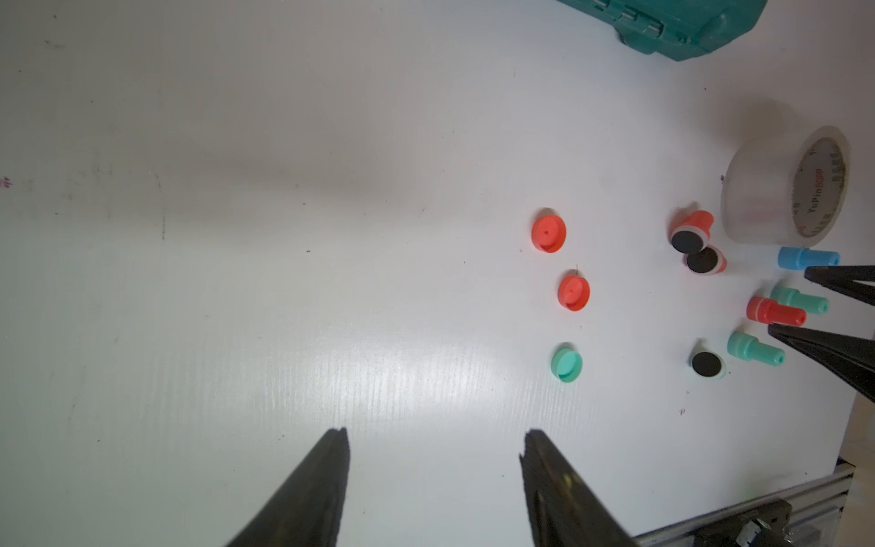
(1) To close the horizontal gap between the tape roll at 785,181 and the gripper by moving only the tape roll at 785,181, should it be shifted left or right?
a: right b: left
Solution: b
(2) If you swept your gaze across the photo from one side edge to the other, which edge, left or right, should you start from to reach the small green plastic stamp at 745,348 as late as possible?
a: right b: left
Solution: b
